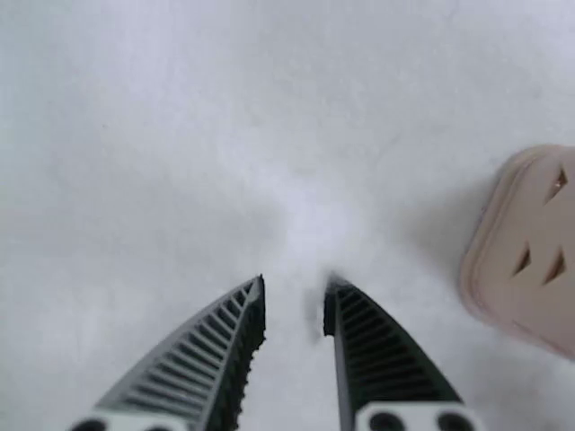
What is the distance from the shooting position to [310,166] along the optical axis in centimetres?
15.7

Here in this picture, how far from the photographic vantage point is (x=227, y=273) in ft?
0.52

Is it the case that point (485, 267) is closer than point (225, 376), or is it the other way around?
point (225, 376)

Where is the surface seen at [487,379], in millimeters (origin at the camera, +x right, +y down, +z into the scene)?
(81, 65, 159)

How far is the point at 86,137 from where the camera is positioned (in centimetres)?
15.6

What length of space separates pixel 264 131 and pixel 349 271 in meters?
0.06

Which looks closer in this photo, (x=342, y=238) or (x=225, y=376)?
(x=225, y=376)

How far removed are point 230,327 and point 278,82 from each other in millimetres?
94

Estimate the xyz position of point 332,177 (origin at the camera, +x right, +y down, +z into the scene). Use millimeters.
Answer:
(21, -13, 157)

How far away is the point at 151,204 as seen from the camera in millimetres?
158

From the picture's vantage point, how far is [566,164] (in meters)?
0.13

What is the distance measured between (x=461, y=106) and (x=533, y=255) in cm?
6.2

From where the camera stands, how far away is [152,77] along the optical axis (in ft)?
0.51

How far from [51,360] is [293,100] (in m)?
0.14

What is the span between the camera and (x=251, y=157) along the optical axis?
0.16m

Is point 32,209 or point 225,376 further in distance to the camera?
point 32,209

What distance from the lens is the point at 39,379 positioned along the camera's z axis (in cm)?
16.2
